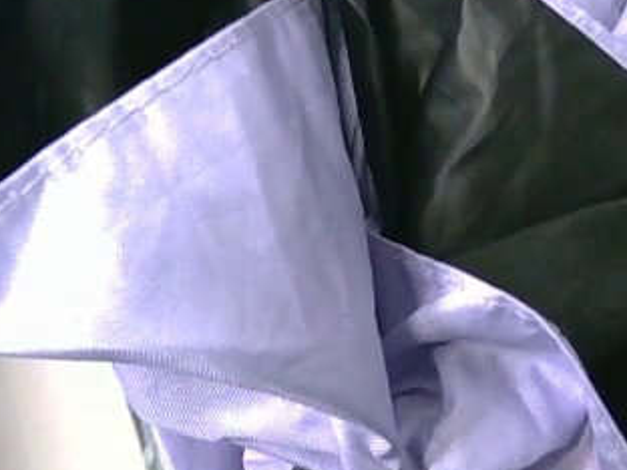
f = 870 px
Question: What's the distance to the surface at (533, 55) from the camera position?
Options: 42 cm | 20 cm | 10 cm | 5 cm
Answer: 10 cm

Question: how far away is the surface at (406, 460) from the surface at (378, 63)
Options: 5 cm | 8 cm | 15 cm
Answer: 5 cm

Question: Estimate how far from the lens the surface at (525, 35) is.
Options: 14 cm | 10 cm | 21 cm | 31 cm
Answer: 10 cm

